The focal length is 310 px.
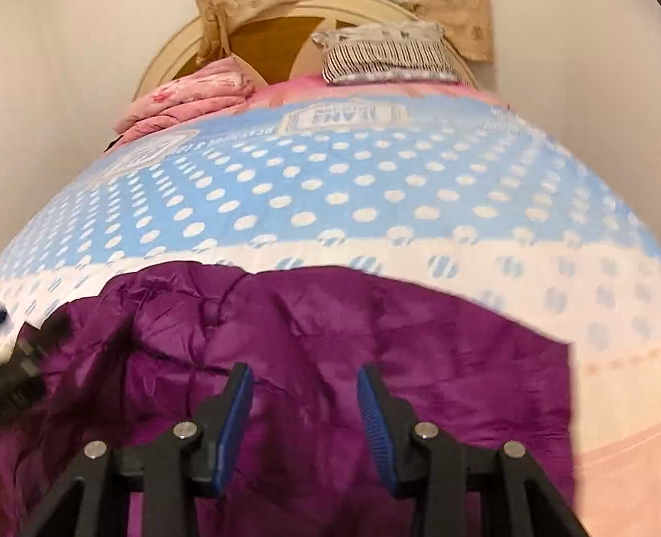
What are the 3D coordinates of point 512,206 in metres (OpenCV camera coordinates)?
(0.228, -0.080, 0.333)

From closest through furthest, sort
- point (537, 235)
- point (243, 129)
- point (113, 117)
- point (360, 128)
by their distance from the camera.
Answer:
point (537, 235) < point (360, 128) < point (243, 129) < point (113, 117)

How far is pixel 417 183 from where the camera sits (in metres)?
0.387

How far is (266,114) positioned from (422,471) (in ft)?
2.984

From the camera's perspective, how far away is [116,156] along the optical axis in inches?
33.03

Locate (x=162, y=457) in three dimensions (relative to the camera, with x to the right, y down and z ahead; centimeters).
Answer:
(-3.9, 4.4, 5.5)

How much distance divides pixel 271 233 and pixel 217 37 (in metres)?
1.415

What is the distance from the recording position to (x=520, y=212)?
1.060 feet

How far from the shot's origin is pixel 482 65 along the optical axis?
46.66 inches

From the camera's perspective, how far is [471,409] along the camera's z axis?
5.66 inches

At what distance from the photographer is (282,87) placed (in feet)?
3.734

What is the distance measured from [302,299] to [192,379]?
9.0 cm

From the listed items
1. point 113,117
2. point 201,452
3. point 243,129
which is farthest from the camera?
point 113,117

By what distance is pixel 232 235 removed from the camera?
340 mm

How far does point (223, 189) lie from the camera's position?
434mm

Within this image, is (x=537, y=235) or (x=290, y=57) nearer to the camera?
(x=537, y=235)

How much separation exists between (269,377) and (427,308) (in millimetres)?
115

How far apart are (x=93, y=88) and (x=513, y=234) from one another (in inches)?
86.86

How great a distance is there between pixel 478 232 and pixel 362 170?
195 millimetres

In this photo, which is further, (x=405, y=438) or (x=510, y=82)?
(x=510, y=82)

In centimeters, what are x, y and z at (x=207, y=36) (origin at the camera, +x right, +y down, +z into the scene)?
(-54.9, -114.6, 110.6)

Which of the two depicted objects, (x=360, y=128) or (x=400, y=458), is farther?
(x=360, y=128)

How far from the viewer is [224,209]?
38.7 centimetres
